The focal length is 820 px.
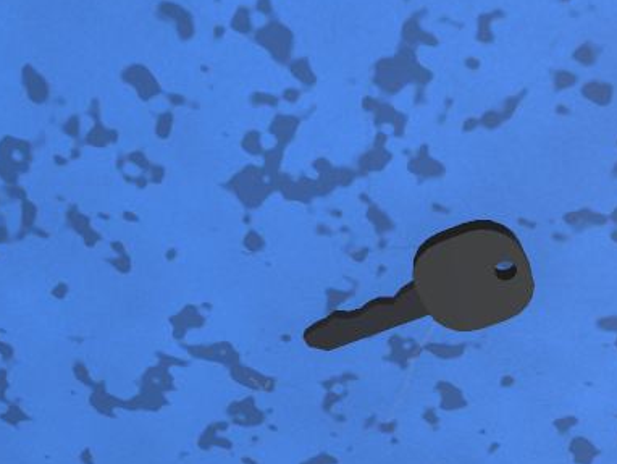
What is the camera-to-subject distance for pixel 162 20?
0.433ft

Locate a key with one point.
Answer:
(443, 288)

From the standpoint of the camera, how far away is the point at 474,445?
0.554ft

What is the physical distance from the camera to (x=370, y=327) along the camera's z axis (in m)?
0.153

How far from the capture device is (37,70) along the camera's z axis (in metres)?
0.139

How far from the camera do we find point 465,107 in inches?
5.24

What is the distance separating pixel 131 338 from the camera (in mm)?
165

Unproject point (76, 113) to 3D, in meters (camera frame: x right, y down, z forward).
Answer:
(-0.039, -0.020, 0.142)

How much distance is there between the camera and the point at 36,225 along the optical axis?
0.154 meters

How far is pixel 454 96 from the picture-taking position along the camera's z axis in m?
0.132

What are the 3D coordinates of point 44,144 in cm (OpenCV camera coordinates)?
(-4.5, -1.5, 14.6)
